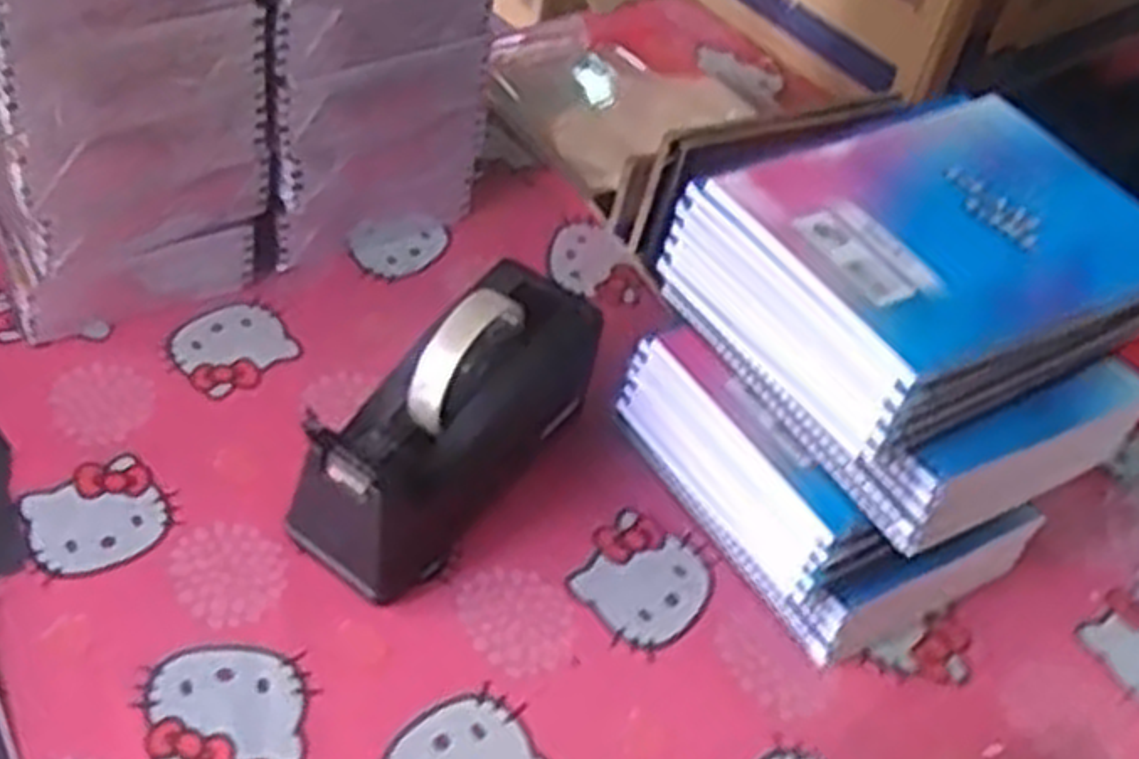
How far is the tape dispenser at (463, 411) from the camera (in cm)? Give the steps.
Opposite edges: (559, 284), (316, 560)
True size ≈ 21.0 cm
Size in the image = sqrt((559 - 316)^2 + (560 - 284)^2) = 368 px
Focal length ≈ 1260 px
Depth = focal length * true size / size in the image = 1260 * 21.0 / 368 = 71.9 cm
